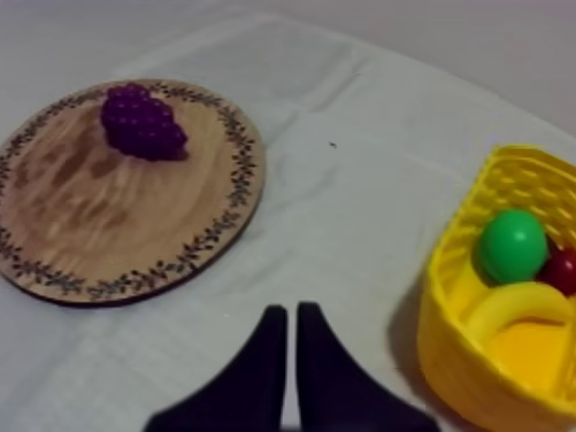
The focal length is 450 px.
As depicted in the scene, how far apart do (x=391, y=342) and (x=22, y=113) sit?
1.600 feet

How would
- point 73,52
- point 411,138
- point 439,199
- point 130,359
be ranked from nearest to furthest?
1. point 130,359
2. point 439,199
3. point 411,138
4. point 73,52

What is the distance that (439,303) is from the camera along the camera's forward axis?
250mm

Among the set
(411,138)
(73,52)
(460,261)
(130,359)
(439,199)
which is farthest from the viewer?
(73,52)

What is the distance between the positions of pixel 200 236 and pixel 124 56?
335mm

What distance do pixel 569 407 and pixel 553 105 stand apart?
0.480 m

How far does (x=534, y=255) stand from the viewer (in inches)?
13.30

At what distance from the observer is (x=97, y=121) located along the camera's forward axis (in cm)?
46.9

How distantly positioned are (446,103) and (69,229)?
46.9cm

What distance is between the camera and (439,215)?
1.382ft

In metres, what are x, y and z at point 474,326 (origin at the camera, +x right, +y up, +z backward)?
(0.143, -0.086, -0.317)

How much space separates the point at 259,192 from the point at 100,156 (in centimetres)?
17.7

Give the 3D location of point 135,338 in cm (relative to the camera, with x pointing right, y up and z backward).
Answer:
(-11.6, -9.2, -31.5)

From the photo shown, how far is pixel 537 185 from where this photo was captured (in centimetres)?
35.8

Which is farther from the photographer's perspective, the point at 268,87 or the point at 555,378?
the point at 268,87

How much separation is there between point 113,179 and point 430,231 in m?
0.310

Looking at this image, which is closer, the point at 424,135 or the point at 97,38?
the point at 424,135

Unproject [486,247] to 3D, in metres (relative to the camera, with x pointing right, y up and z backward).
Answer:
(0.169, -0.027, -0.354)

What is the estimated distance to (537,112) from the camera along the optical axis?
0.552 m

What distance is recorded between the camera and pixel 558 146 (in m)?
0.520

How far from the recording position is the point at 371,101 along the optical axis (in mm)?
529

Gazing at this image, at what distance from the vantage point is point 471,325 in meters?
0.319
